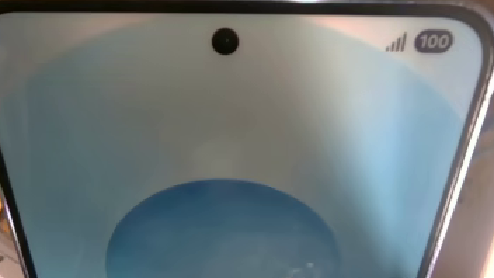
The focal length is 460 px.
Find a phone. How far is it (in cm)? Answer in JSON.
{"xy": [230, 132], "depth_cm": 6.8}
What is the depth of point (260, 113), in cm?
6.6
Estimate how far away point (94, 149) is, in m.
0.070
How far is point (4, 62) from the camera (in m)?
0.064
